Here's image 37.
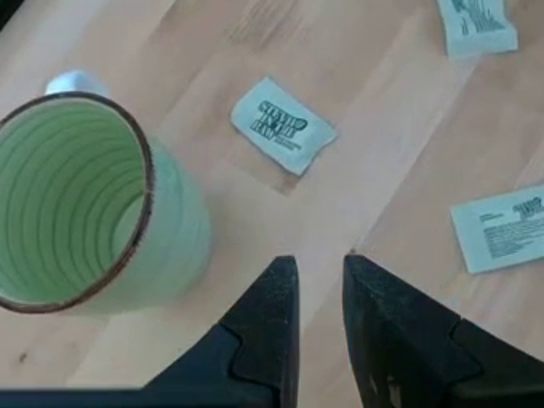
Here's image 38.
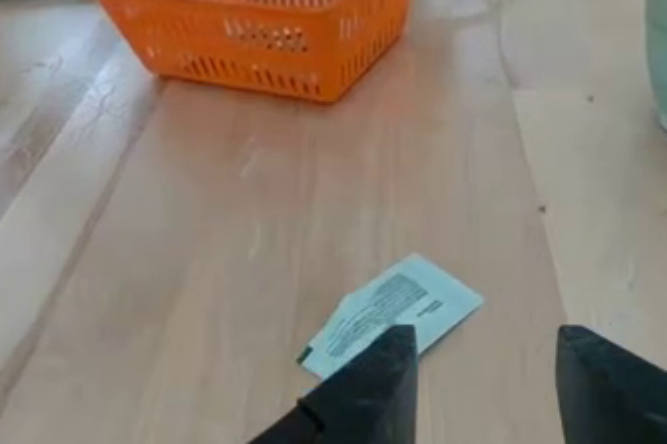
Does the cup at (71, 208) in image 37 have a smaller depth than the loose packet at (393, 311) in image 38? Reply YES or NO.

NO

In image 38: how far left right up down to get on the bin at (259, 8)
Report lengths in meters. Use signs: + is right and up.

(-0.085, 0.051)

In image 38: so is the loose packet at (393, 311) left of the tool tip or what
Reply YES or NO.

YES

